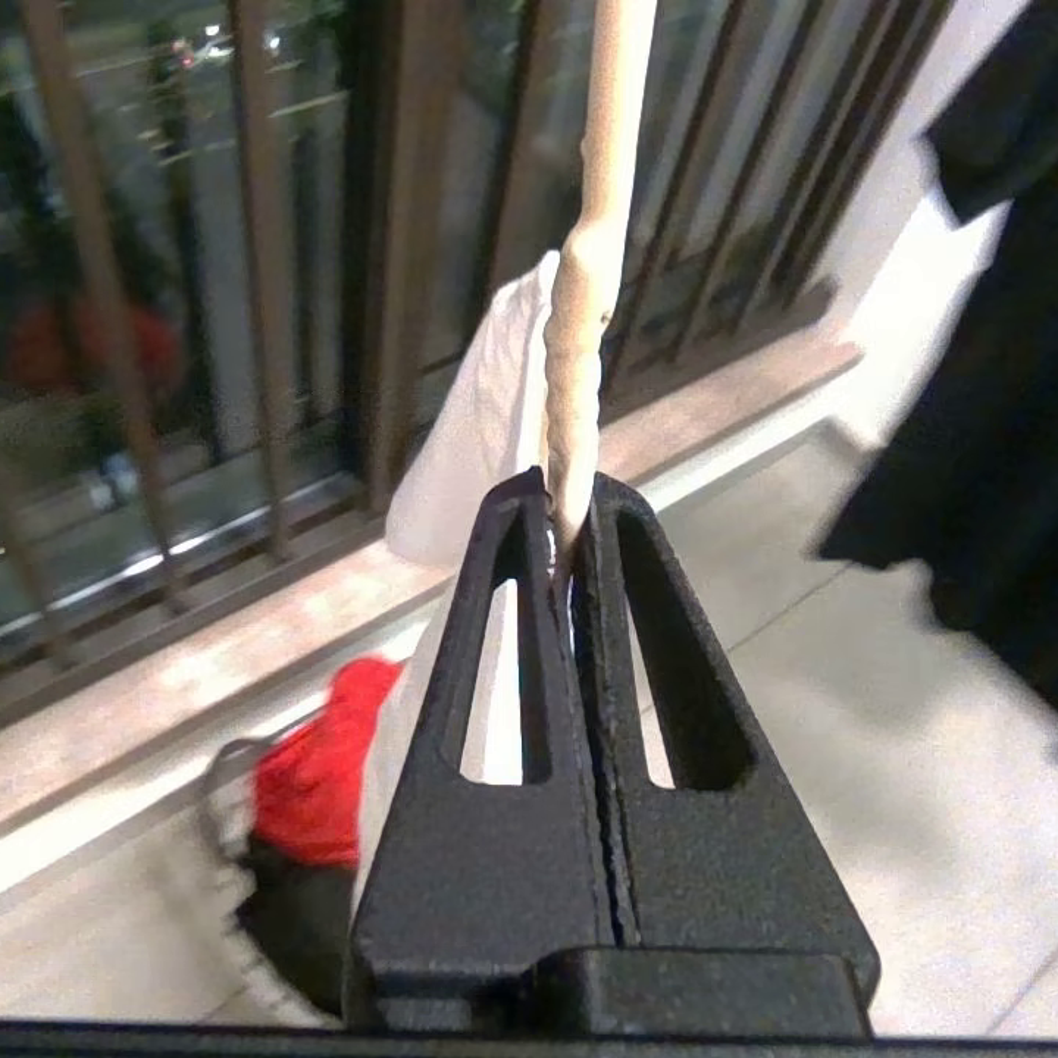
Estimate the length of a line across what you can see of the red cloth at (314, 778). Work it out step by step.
True size: about 19.1 cm
Edges: (296, 860), (338, 673)
Apparent size = sqrt((338 - 296)^2 + (860 - 673)^2) = 192 px
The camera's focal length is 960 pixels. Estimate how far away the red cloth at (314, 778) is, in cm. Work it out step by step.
Distance from the camera = focal length * true size / apparent size = 960 * 19.1 / 192 = 95.5 cm
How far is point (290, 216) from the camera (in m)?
0.84
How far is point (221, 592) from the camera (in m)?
1.12
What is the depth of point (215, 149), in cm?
72.8
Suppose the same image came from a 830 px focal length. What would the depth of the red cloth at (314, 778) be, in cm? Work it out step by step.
Distance from the camera = focal length * true size / apparent size = 830 * 19.1 / 192 = 82.6 cm
